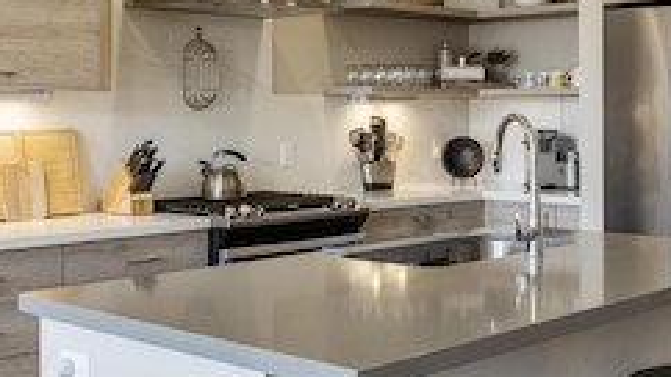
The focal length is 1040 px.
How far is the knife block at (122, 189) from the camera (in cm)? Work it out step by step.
Edge pixels: (98, 198), (154, 198)
Physical span ≈ 23.4 cm
Span in the image = 154 - 98 = 56 px
Distance = focal length * physical span / span in the image = 1040 * 23.4 / 56 = 434.6 cm
